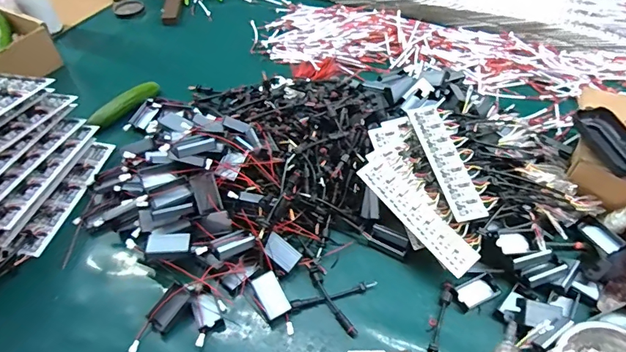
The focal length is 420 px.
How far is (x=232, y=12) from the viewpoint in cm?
97.6

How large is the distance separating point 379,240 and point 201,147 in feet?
0.851

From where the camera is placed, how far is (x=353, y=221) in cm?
57.0

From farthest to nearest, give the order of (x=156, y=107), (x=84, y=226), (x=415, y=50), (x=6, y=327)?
(x=415, y=50), (x=156, y=107), (x=84, y=226), (x=6, y=327)

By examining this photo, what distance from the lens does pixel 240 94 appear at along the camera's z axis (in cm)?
73.1

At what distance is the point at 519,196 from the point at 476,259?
10.8 centimetres

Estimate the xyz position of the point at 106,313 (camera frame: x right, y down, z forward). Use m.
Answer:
(-0.247, 0.164, 0.502)

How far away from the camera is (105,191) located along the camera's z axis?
23.71 inches

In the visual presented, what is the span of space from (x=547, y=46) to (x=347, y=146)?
531 millimetres

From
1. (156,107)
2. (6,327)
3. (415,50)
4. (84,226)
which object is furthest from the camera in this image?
(415,50)

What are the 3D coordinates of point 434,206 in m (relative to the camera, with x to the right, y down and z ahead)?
(0.153, 0.038, 0.530)

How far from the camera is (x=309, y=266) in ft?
1.743

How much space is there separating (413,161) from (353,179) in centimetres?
8.6

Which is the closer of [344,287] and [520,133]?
[344,287]

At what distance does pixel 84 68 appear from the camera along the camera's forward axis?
34.14 inches

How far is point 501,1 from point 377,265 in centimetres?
69.8

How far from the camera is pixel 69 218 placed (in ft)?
1.919

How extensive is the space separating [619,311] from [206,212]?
510 millimetres

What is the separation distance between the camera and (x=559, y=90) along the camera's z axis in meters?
0.761

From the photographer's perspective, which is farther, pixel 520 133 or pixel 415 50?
pixel 415 50

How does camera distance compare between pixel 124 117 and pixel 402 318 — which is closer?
pixel 402 318

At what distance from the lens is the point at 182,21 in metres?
0.950

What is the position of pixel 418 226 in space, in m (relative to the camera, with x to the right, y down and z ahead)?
(0.131, 0.062, 0.521)
